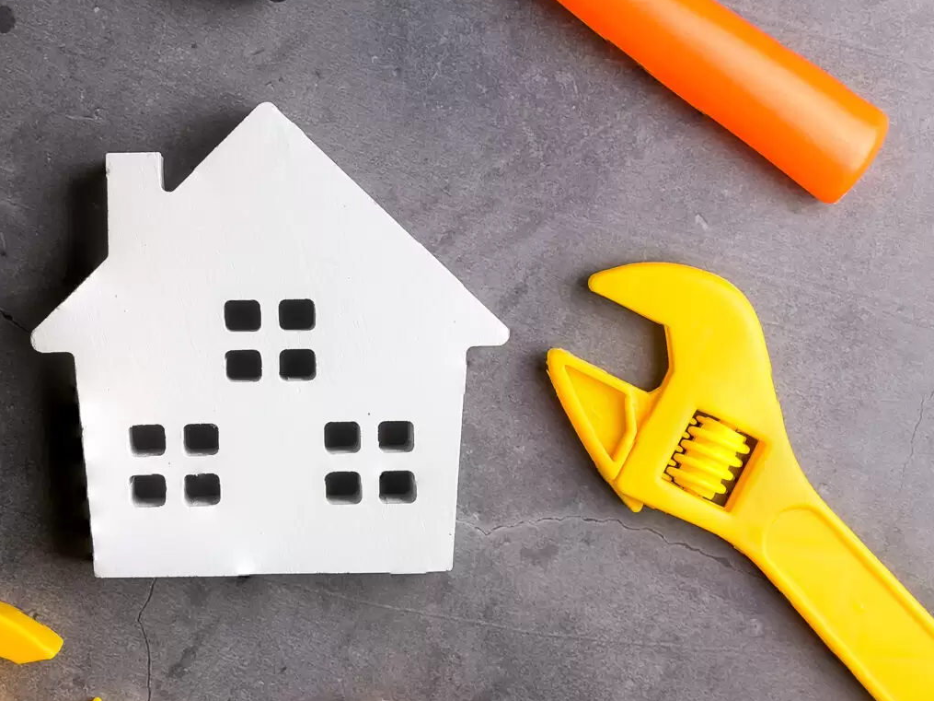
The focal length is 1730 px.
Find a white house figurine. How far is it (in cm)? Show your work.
Location: (267, 372)
Endpoints: (210, 155), (323, 570)
Apparent span = sqrt((323 - 210)**2 + (570 - 155)**2) = 430 px
Real span ~ 10.8 cm
Distance = focal length * real span / apparent span = 1730 * 10.8 / 430 = 43.5 cm
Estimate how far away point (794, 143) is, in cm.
43.3
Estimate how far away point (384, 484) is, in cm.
45.0
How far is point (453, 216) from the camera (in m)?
0.45
